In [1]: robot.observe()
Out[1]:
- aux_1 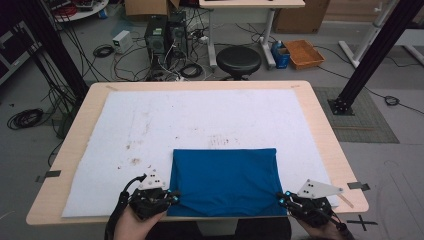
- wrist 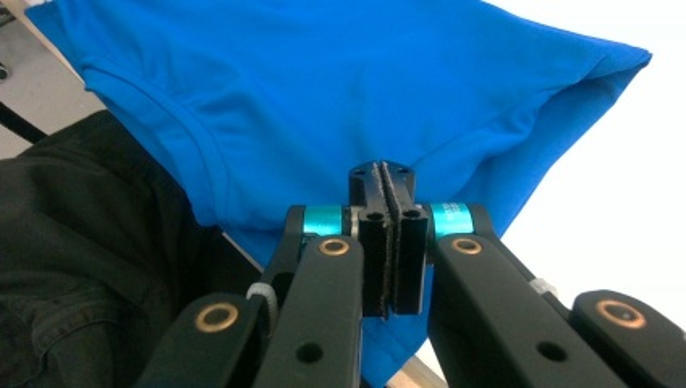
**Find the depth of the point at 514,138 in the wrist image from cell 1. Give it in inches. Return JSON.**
{"value_in": 6.9}

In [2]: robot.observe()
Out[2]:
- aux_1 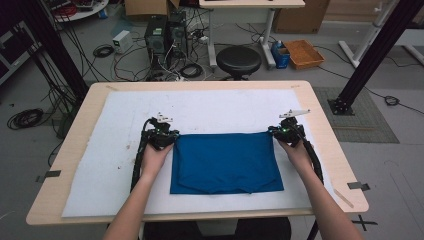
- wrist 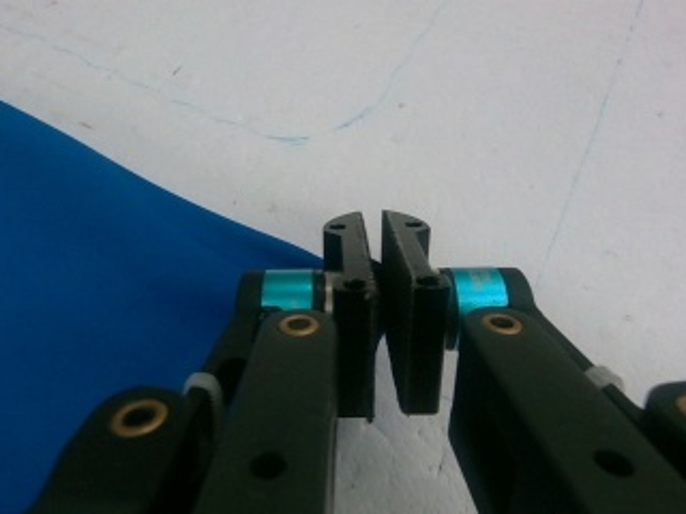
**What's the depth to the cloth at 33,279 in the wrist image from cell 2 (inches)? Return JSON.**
{"value_in": 5.0}

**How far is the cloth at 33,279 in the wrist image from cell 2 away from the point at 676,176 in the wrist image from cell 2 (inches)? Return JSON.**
{"value_in": 7.8}

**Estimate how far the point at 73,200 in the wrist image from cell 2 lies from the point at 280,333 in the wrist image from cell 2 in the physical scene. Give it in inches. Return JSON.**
{"value_in": 4.2}

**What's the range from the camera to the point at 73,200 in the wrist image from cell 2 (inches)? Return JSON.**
{"value_in": 5.5}

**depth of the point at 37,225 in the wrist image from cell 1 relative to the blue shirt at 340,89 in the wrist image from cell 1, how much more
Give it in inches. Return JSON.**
{"value_in": 2.5}

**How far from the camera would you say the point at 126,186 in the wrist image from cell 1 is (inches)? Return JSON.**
{"value_in": 12.9}

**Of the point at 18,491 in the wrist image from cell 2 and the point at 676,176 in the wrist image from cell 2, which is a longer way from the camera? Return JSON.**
{"value": "point at 676,176 in the wrist image from cell 2"}

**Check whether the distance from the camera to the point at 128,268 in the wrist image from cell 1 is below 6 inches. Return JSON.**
{"value": false}

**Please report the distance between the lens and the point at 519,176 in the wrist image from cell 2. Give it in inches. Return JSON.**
{"value_in": 6.0}

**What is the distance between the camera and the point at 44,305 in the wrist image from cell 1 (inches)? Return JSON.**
{"value_in": 8.9}

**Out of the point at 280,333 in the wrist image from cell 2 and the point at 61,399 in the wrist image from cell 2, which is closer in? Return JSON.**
{"value": "point at 280,333 in the wrist image from cell 2"}

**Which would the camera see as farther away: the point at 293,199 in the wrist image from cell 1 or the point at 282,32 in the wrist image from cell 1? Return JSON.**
{"value": "point at 282,32 in the wrist image from cell 1"}

